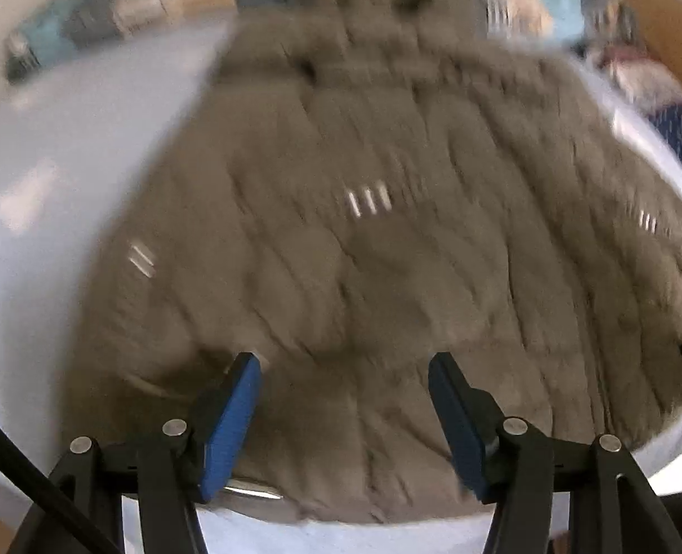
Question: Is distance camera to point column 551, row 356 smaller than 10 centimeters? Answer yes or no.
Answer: no

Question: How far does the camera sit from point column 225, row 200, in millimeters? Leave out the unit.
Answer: 179

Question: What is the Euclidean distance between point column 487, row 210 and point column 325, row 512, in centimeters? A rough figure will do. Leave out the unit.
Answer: 18

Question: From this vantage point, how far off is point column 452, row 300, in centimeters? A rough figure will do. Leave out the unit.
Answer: 15

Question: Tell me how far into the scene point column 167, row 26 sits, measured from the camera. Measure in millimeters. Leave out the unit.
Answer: 493

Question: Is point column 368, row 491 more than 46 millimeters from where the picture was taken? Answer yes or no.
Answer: yes

